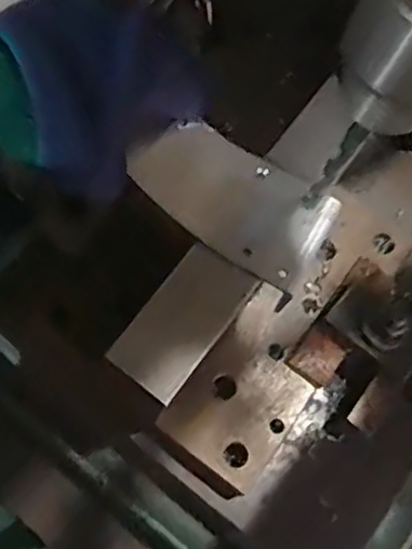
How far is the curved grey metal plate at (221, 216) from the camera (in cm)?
35.5
